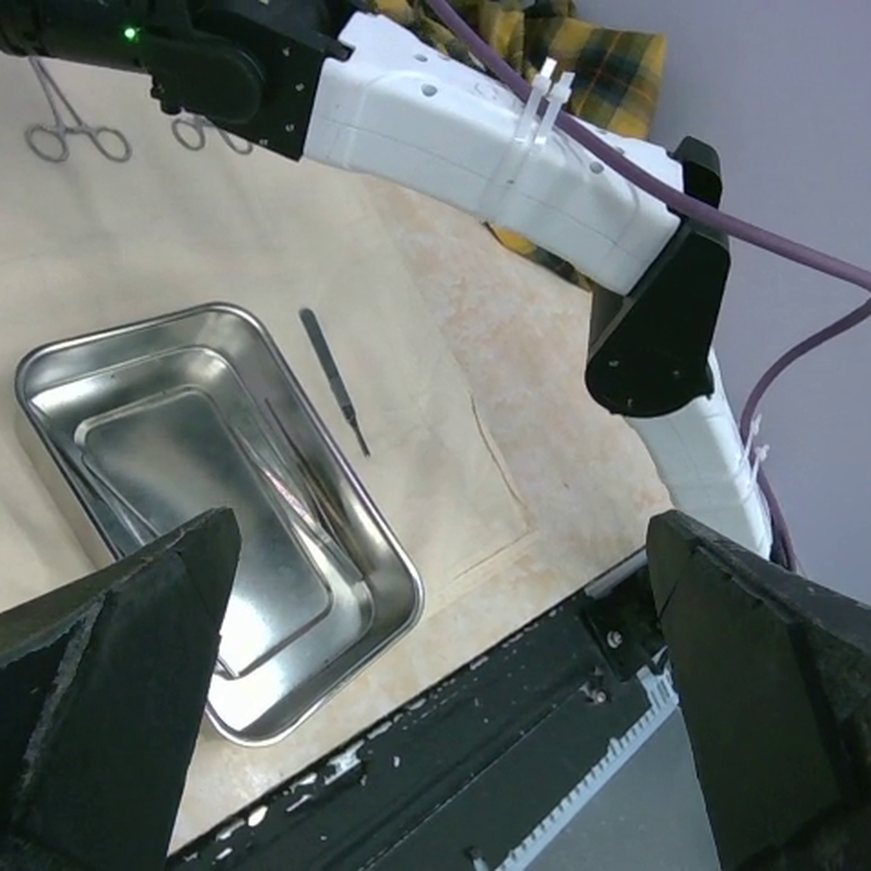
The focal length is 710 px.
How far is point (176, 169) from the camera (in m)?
0.526
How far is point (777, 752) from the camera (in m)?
0.092
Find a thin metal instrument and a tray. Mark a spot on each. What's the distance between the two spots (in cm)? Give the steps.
Thin metal instrument: at (318, 343), depth ≈ 54.0 cm
Tray: at (158, 421), depth ≈ 43.5 cm
Gap in the image plane ≈ 10.1 cm
Depth gap = 54.0 − 43.5 = 10.5 cm
Distance = √(gap in the image plane² + depth gap²) = √(10.1² + 10.5²) = 14.6 cm
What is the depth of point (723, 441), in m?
0.436
